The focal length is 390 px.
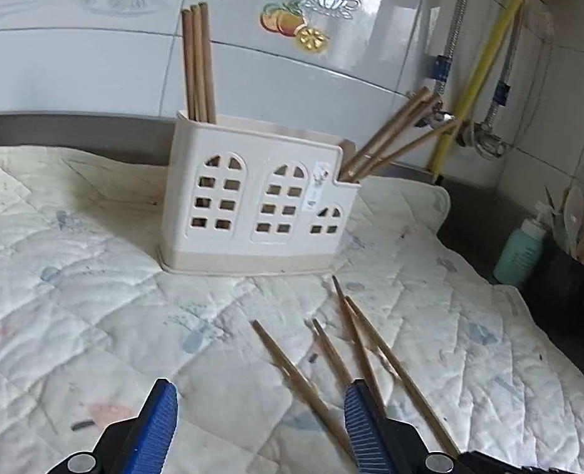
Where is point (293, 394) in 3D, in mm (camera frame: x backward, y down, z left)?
(-251, 108, -2)

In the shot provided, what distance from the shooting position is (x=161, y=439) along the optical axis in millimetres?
91

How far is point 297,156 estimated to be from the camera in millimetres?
344

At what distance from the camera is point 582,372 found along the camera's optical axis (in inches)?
15.59

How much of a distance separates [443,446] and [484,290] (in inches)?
13.08

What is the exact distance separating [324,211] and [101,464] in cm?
34.5

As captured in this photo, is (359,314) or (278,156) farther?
(359,314)

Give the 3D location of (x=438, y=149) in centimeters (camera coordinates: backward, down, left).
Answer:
(-62.8, -15.7, -25.5)

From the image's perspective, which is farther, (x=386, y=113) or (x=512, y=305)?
(x=386, y=113)

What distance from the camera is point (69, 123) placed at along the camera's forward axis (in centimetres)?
39.1

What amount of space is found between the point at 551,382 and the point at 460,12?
522 millimetres

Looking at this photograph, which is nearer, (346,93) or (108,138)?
(108,138)

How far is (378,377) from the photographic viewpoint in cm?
29.1

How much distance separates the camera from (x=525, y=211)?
0.661 m

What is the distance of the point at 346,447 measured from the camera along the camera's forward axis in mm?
217

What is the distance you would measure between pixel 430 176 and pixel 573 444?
47.1 centimetres

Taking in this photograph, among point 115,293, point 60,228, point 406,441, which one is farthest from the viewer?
point 60,228

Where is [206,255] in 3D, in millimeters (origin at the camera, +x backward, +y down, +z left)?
(-357, 17, 80)

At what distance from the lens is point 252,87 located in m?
0.482

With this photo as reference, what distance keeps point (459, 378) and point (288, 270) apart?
8.08 inches

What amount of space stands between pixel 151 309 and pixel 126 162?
23.0 cm

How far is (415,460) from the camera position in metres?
0.075

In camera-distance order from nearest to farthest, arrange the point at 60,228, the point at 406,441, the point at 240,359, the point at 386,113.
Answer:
the point at 406,441, the point at 240,359, the point at 60,228, the point at 386,113
